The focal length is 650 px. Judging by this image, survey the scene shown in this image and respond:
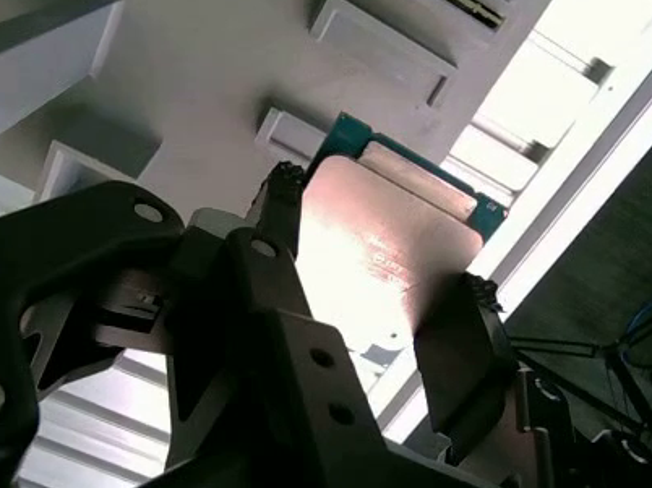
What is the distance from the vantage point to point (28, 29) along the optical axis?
188 millimetres

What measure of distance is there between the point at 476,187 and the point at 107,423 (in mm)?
241

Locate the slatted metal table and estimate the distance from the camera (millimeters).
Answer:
(589, 10), 257 millimeters

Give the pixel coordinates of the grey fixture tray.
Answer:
(218, 10)

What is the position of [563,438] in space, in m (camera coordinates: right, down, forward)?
(0.038, 0.031, 0.100)

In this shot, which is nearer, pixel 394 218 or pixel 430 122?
pixel 394 218

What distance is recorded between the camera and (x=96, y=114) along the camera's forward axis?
272 mm

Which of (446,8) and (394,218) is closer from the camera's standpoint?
(394,218)

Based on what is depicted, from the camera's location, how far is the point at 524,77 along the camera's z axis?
269 millimetres

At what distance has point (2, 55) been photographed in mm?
168

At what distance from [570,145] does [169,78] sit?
171 mm

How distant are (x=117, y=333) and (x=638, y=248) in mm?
1297

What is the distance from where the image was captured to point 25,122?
27.6 cm

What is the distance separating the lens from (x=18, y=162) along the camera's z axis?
0.286 meters

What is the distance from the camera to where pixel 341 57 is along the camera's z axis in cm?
25.9

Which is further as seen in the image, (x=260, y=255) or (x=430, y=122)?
(x=430, y=122)

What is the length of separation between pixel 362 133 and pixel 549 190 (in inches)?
6.69

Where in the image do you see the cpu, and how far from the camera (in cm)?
[388, 235], 14.6 cm

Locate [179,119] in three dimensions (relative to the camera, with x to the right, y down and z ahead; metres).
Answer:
(-0.061, -0.052, 0.273)

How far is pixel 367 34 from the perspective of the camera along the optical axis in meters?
0.247
